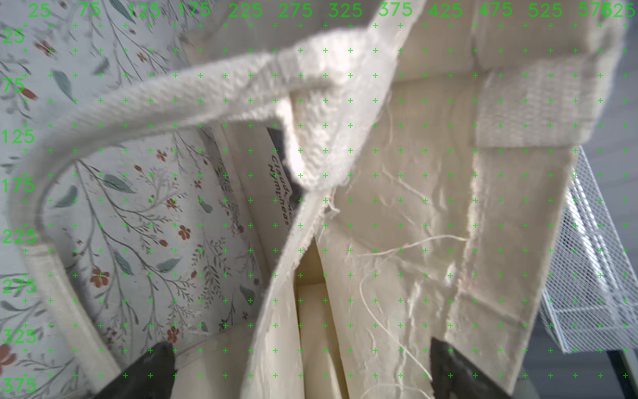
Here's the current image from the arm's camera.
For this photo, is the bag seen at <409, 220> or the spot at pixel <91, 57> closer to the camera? bag seen at <409, 220>
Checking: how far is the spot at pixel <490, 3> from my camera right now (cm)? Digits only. 8.8
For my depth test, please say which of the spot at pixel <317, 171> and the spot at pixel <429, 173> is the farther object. spot at pixel <429, 173>
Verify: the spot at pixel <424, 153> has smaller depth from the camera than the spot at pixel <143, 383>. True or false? false
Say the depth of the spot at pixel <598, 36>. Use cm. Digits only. 7.7
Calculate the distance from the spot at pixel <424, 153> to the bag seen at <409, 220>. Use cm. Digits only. 3.7
